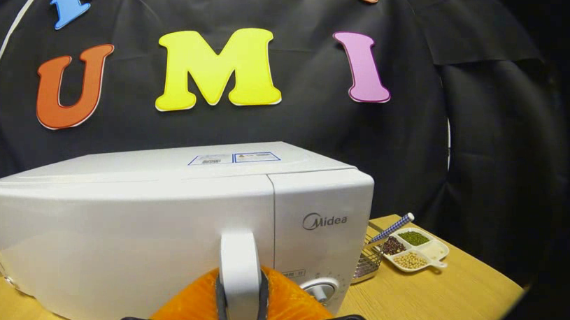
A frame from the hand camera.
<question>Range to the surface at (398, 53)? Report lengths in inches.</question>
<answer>It's roughly 25.9 in from the lens.</answer>
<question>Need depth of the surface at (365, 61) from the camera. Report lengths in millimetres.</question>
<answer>I'd estimate 646 mm.</answer>
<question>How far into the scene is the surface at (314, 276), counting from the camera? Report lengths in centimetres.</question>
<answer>That's 14.0 cm.</answer>
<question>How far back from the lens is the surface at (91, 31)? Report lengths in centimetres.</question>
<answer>Roughly 39.2 cm from the viewpoint.</answer>
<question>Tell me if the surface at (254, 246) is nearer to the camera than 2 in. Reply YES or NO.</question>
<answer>NO</answer>
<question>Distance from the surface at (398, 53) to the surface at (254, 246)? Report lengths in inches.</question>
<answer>Approximately 33.9 in.</answer>
